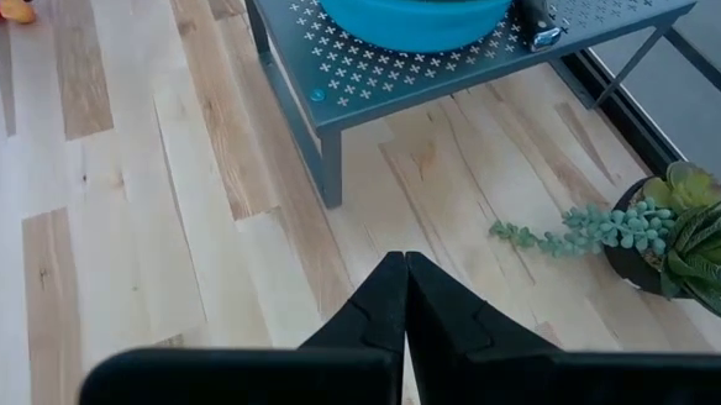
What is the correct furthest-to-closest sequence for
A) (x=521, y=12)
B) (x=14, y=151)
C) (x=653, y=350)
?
1. (x=14, y=151)
2. (x=653, y=350)
3. (x=521, y=12)

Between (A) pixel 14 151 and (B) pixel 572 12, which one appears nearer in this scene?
(B) pixel 572 12

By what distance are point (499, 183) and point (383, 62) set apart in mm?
186

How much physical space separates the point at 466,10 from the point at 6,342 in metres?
0.416

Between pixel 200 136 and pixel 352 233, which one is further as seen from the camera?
pixel 200 136

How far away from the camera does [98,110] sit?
421mm

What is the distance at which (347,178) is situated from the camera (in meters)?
0.393

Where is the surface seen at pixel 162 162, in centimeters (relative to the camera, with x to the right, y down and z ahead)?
(-19.5, -4.0, 39.6)

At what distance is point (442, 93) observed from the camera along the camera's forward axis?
274 mm

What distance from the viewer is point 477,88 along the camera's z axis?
1.457ft

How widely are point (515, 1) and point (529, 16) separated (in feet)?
0.077

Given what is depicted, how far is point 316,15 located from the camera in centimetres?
29.5

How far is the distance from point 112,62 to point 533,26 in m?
0.437

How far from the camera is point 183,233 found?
1.197 ft

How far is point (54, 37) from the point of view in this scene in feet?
1.522

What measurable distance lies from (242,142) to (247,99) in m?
0.055

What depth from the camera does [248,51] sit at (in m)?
0.461

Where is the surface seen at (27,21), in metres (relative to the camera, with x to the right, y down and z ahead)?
(-0.388, -0.211, 0.469)

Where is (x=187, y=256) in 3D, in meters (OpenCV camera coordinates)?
(-0.153, 0.047, 0.356)

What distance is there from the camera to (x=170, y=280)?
34.6 centimetres

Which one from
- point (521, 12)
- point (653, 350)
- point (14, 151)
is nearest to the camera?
point (521, 12)

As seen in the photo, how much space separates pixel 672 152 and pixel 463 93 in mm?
215

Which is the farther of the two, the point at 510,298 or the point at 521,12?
the point at 510,298
